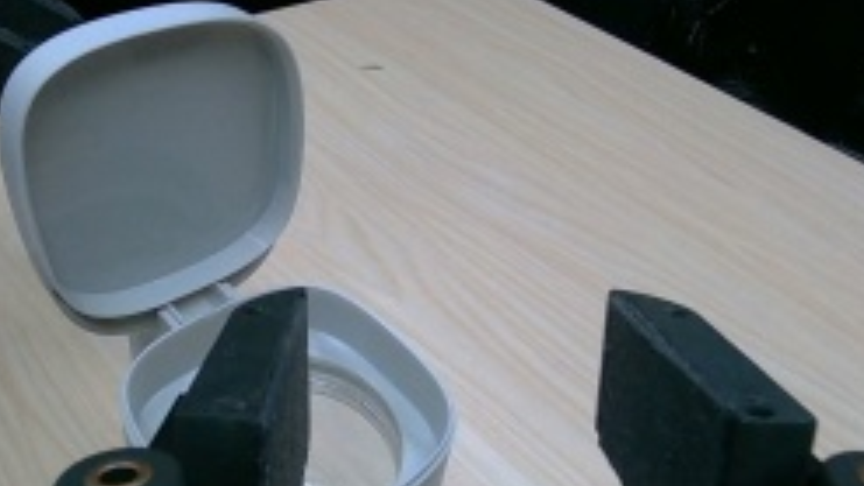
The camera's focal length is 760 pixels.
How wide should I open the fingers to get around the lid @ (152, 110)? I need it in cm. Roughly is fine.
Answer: About 7 centimeters.
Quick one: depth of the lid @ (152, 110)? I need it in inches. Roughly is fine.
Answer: About 7 inches.
